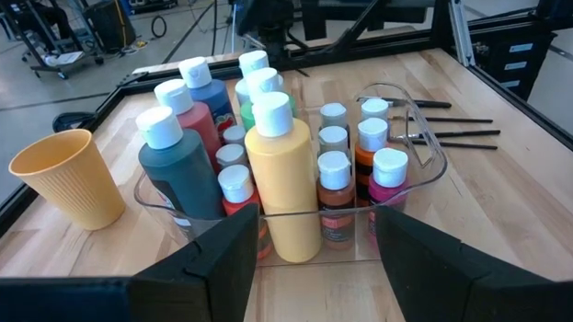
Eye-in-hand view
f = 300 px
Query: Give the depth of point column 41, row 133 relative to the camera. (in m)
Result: 2.51 metres
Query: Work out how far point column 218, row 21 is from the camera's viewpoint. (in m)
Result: 4.11 metres
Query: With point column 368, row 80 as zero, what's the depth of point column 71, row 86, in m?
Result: 2.68 metres
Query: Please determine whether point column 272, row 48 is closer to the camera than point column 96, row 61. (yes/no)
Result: yes
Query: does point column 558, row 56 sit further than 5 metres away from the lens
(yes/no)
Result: no
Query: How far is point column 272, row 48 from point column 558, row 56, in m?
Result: 2.70 metres
